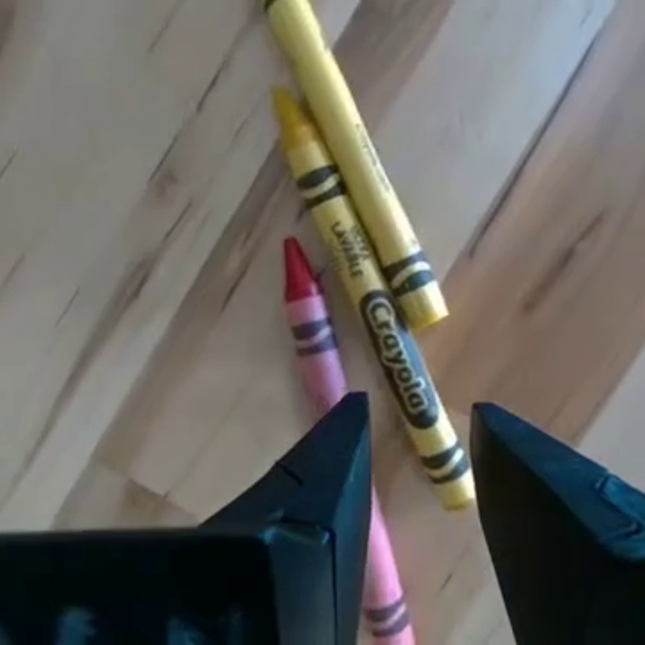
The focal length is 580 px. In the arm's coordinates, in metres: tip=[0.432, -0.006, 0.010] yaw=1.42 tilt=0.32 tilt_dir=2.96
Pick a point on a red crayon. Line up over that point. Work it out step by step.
Red crayon: pixel (318, 341)
Where the gripper would land: (430, 412)
Error right in the picture ≈ -0.023 m
Error up in the picture ≈ 0.015 m
Picture right, in the arm's axes = (cos(yaw), sin(yaw)) = (cos(1.42), sin(1.42)) = (0.150, 0.989)
Picture up, in the arm's axes = (-sin(yaw), cos(yaw)) = (-0.989, 0.150)
Move = error right × picture right + error up × picture up = -0.023 × (0.150, 0.989) + 0.015 × (-0.989, 0.150) = (-0.018, -0.020) m
New position = tip + move = (0.432, -0.006) + (-0.018, -0.020) = (0.414, -0.026) m
Length of the move = √((-0.018)² + (-0.020)²) = 0.027 m
Already lined up (within 0.02 m)? 0.027 ≥ 0.02, so no
